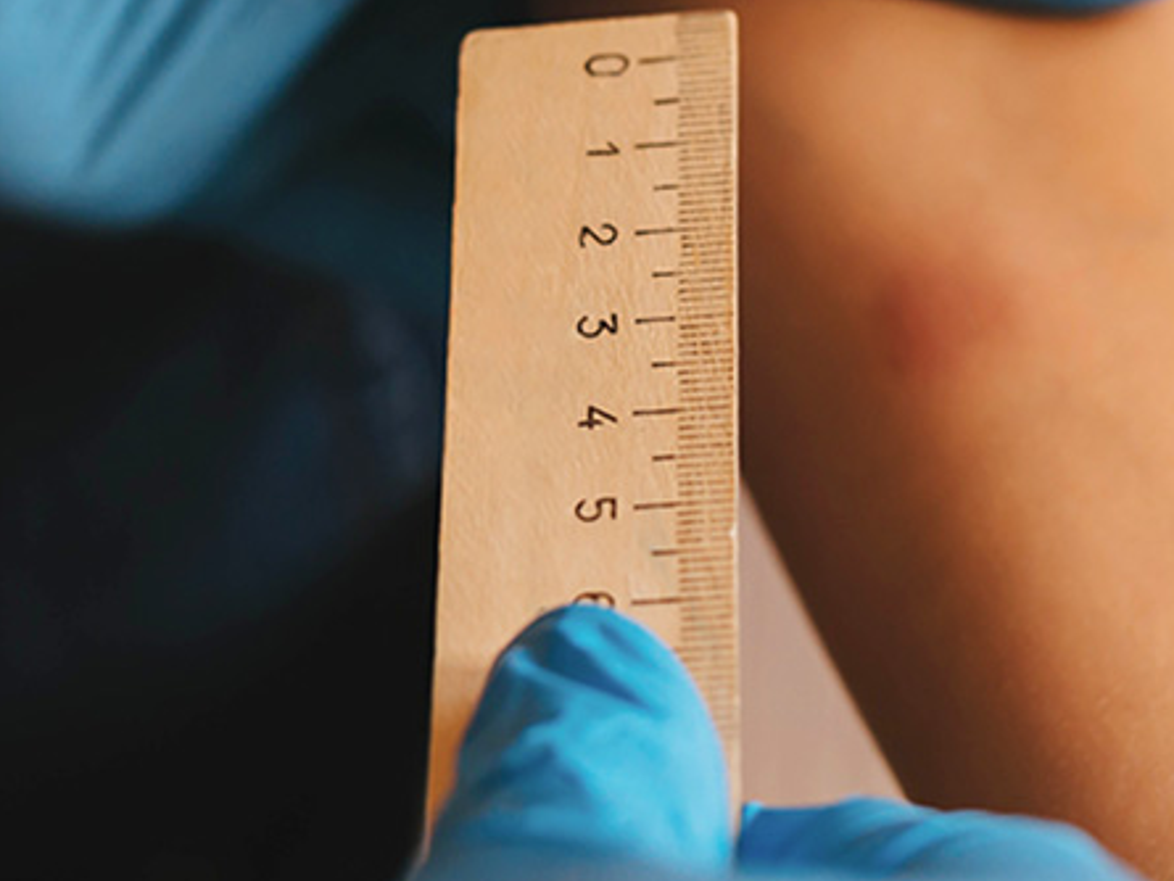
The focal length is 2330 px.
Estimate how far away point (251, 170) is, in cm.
37.9
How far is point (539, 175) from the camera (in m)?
0.264
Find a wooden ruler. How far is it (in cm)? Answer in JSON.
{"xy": [589, 346], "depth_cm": 25.4}
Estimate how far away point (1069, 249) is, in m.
0.336
